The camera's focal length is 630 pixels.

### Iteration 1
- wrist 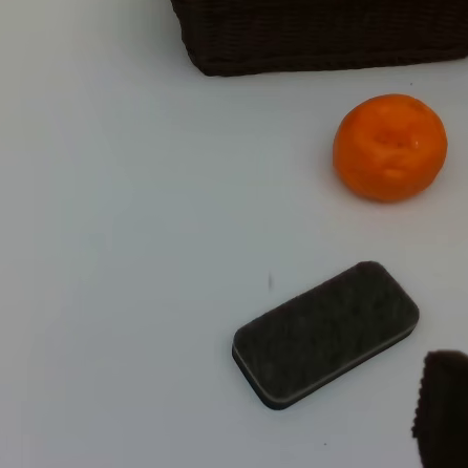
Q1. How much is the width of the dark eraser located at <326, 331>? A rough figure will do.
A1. roughly 2 inches


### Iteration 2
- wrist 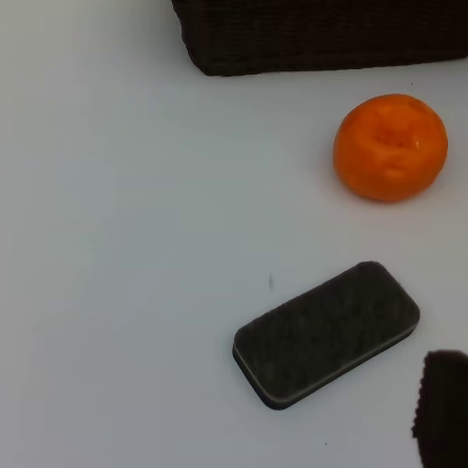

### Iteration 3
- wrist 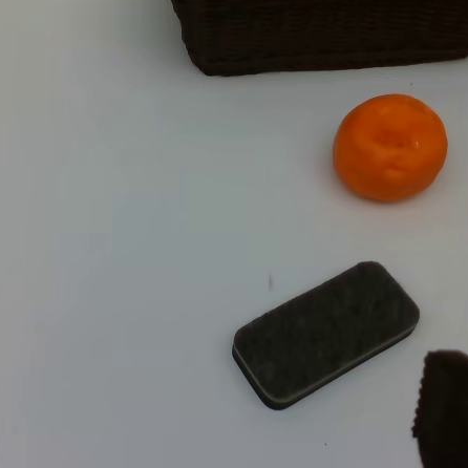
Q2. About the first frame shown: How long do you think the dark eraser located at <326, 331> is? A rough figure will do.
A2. Around 4 inches long.


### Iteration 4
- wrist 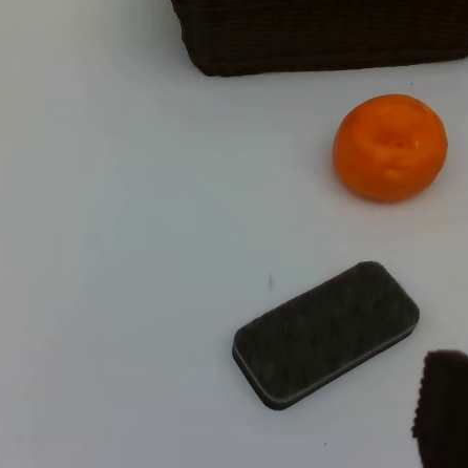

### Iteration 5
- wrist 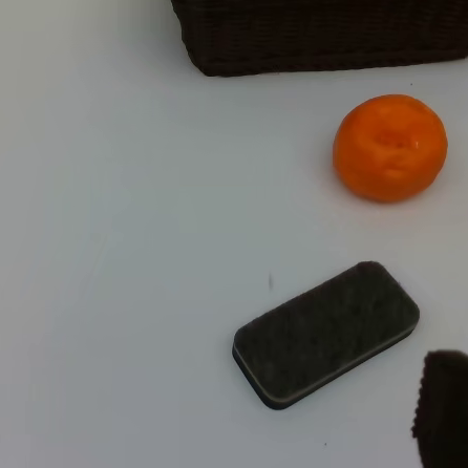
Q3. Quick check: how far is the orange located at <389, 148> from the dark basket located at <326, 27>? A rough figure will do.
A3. Around 5 inches, point to point.

